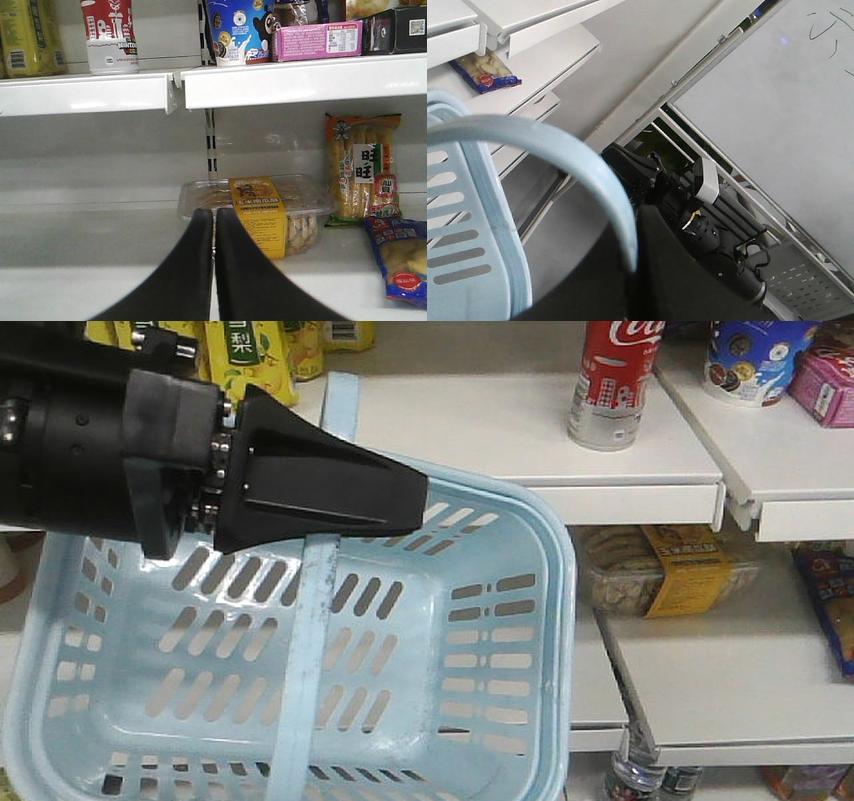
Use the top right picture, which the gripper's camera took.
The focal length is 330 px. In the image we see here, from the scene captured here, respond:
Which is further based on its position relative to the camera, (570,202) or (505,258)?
(570,202)

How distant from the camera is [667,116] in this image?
1099mm

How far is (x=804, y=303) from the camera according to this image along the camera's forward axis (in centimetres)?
122.2

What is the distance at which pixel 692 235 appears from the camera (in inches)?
17.95

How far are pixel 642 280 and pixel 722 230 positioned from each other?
41.1 cm

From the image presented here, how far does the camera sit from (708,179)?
410 mm

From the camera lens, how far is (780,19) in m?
0.893

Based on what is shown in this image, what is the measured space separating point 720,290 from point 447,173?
0.243 m

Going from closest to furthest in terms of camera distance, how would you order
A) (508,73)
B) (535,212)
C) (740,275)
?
(740,275), (508,73), (535,212)

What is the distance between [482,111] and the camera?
0.686 m

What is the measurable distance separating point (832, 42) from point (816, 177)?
395 mm

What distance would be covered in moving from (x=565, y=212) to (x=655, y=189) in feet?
3.906

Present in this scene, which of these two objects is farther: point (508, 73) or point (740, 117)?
point (740, 117)

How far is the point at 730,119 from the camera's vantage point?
1.036 m

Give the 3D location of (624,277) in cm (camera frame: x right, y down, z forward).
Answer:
(-0.2, 3.0, 7.6)

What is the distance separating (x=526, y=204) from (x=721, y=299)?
143.8cm

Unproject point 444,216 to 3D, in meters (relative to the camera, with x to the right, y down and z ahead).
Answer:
(-0.152, 0.055, 0.267)

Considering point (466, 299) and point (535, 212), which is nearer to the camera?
point (466, 299)

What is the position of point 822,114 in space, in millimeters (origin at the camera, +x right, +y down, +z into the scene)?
(537, -97, 942)

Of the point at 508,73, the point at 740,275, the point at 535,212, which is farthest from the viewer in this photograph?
the point at 535,212

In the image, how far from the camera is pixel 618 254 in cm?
8.4

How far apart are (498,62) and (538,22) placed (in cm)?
37.2

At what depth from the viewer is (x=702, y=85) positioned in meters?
1.026
